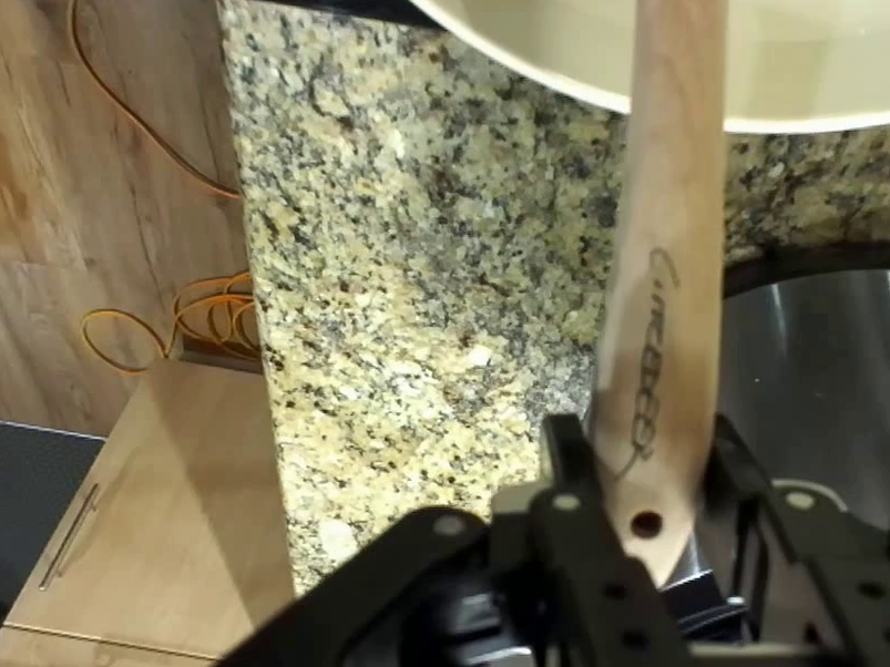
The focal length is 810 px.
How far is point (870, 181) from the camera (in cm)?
36.4
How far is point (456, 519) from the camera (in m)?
0.121
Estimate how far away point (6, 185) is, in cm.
154.8
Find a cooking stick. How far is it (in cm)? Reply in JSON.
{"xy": [655, 361], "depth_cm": 14.8}
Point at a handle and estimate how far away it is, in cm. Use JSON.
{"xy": [50, 574], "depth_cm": 135.6}
